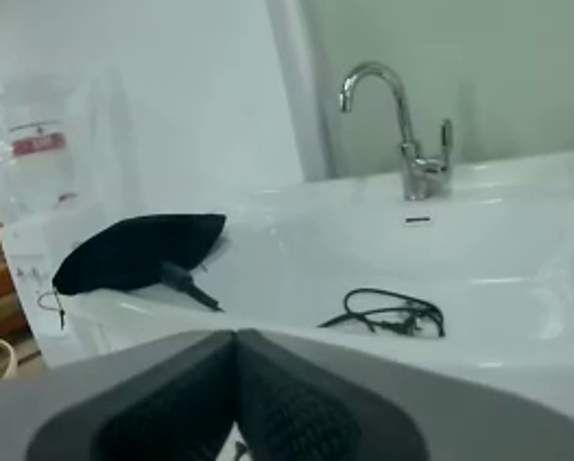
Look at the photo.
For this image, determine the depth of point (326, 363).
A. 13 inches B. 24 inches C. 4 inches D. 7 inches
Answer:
C.
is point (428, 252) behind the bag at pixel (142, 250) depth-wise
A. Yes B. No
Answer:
A.
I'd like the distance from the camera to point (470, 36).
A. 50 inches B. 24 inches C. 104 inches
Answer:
B.
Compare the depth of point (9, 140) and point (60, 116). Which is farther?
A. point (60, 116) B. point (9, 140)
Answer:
A.
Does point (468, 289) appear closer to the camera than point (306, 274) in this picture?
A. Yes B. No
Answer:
A.
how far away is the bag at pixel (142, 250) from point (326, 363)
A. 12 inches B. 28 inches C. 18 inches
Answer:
C.
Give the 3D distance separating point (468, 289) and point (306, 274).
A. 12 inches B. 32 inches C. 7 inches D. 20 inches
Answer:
A.
